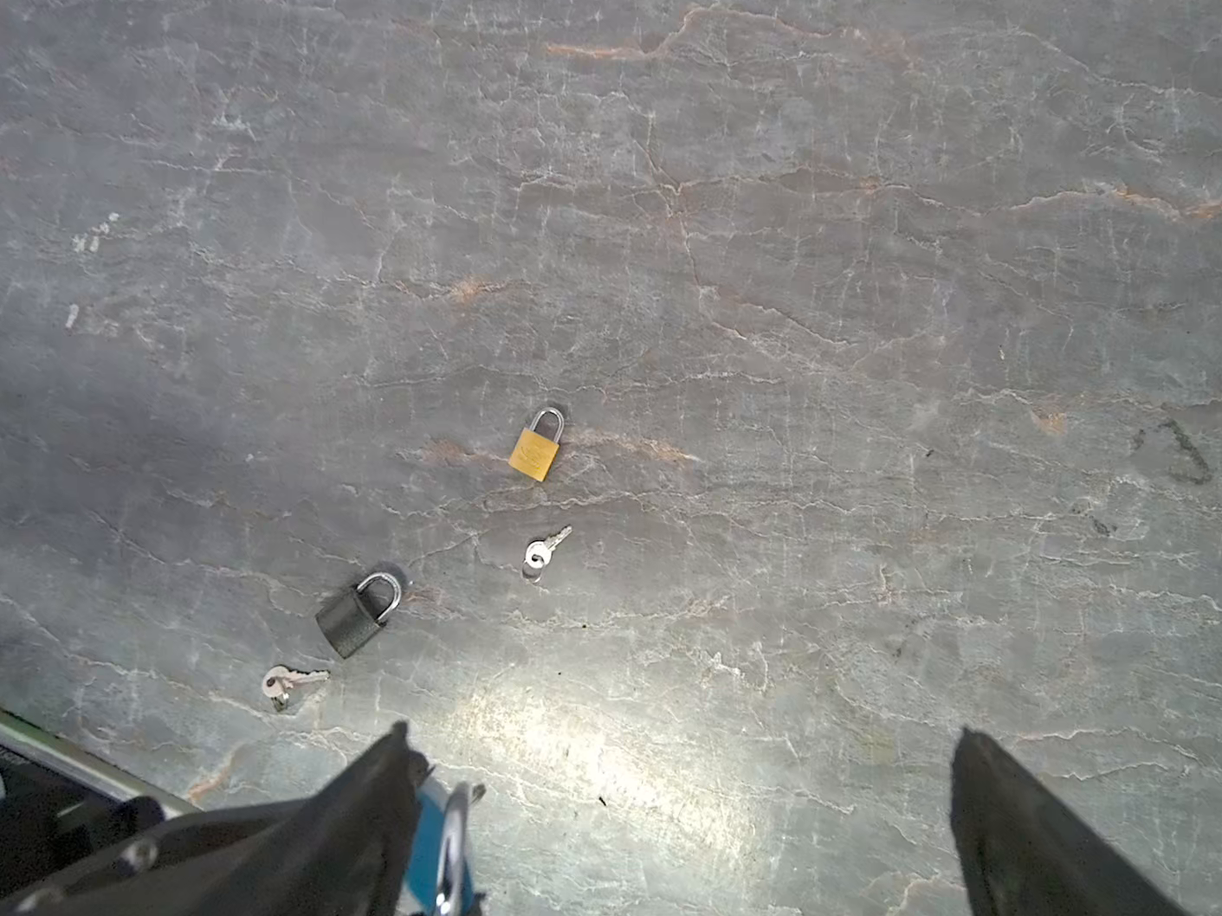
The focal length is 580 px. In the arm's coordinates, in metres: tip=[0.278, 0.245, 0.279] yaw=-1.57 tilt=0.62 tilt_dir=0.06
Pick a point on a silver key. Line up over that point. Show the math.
Silver key: at (536, 559)
Going straight down, the gripper lands at: (697, 590)
Gap right in the picture ≈ -0.100 m
Gap up in the picture ≈ 0.018 m
Picture right, in the arm's axes = (cos(yaw), sin(yaw)) = (cos(-1.57), sin(-1.57)) = (0.001, -1.000)
Picture up, in the arm's axes = (-sin(yaw), cos(yaw)) = (1.000, 0.001)
Move = gap right * picture right + gap up * picture up = -0.100 * (0.001, -1.000) + 0.018 * (1.000, 0.001) = (0.018, 0.100) m
New position = tip + move = (0.278, 0.245) + (0.018, 0.100) = (0.296, 0.345) m
Distance to move = sqrt(0.018^2 + 0.100^2) = 0.102 m
Already lined up (within 0.02 m)? 0.102 >= 0.02, so no
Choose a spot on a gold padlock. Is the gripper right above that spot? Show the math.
Gold padlock: at (536, 451)
Going straight down, the gripper lands at: (697, 590)
Gap right in the picture ≈ -0.099 m
Gap up in the picture ≈ 0.080 m
Picture right, in the arm's axes = (cos(yaw), sin(yaw)) = (cos(-1.57), sin(-1.57)) = (0.001, -1.000)
Picture up, in the arm's axes = (-sin(yaw), cos(yaw)) = (1.000, 0.001)
Move = gap right * picture right + gap up * picture up = -0.099 * (0.001, -1.000) + 0.080 * (1.000, 0.001) = (0.080, 0.099) m
New position = tip + move = (0.278, 0.245) + (0.080, 0.099) = (0.358, 0.344) m
Distance to move = sqrt(0.080^2 + 0.099^2) = 0.127 m
Lined up (within 0.02 m)? 0.127 >= 0.02, so no
